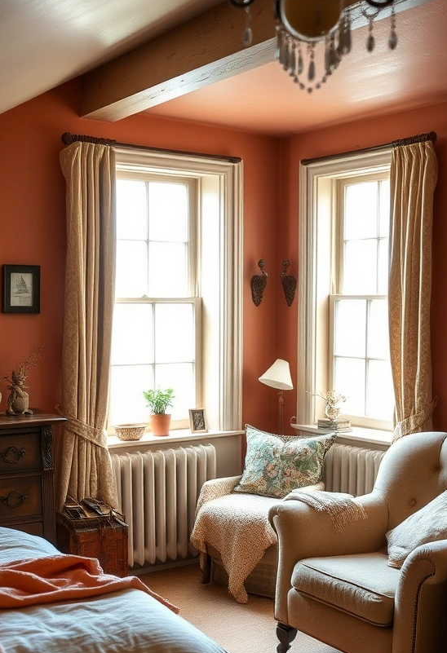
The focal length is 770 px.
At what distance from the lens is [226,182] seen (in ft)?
17.2

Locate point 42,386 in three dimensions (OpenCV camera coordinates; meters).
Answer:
(-1.06, 0.35, 4.43)

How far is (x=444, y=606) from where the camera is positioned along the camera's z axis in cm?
309

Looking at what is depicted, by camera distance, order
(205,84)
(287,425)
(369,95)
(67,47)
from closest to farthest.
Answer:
(67,47) → (205,84) → (369,95) → (287,425)

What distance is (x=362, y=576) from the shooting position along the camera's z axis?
3.30m

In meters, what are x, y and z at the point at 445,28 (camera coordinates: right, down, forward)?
(0.93, -1.25, 3.39)

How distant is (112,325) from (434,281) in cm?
191

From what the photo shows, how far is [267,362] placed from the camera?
218 inches

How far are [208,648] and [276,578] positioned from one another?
1857 mm

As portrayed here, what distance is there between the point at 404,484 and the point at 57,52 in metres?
2.58

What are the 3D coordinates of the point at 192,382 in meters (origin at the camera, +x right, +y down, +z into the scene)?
(-0.21, 0.39, 5.33)

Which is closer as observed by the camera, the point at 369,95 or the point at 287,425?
the point at 369,95

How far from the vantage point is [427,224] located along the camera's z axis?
4.47 m

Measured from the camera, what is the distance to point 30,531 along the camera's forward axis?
3816 millimetres

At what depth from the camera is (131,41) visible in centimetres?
373

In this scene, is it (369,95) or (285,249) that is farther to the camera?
(285,249)

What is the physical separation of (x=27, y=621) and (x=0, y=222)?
8.86 ft

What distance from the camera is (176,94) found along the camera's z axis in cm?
392

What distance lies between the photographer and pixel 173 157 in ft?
16.2

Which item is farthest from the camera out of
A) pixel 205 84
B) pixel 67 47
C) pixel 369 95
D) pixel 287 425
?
pixel 287 425

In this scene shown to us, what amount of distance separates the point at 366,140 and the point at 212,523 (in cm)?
259

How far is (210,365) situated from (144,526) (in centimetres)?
122
